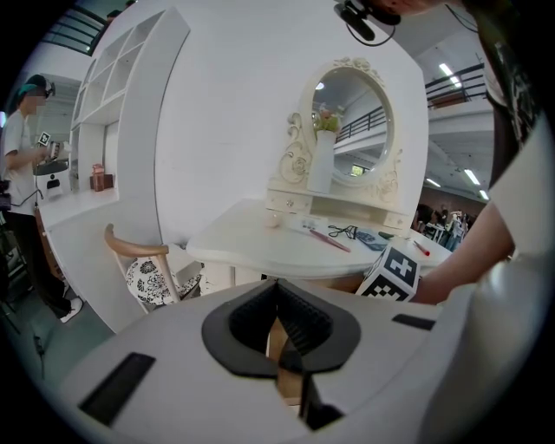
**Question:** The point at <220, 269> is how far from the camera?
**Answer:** 249 millimetres

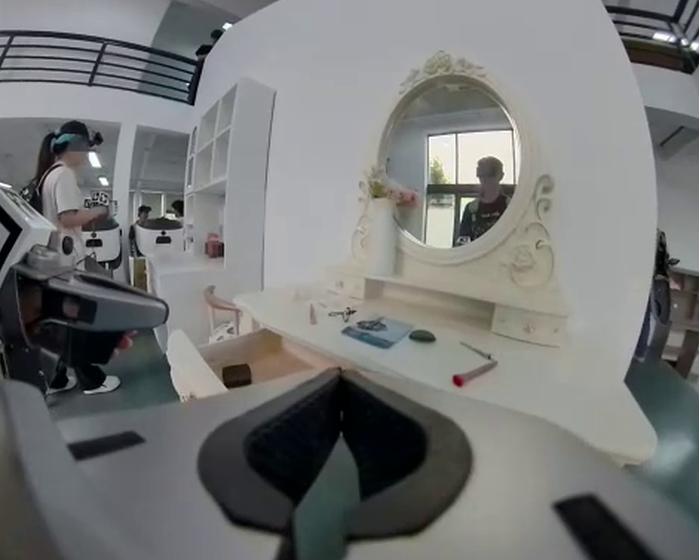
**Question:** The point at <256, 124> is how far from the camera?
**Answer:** 1094 millimetres

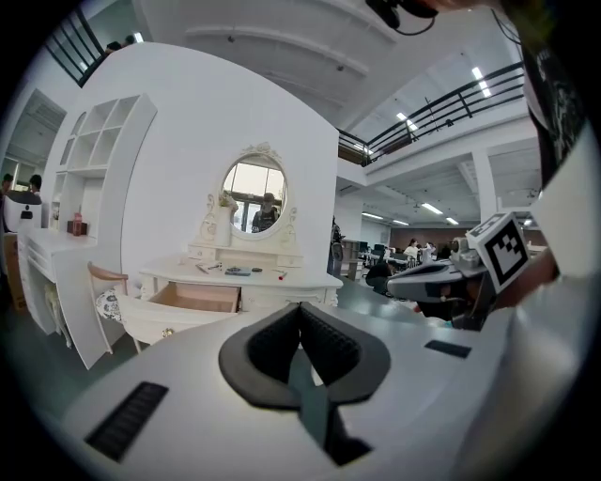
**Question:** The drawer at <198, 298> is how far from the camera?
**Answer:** 550 millimetres

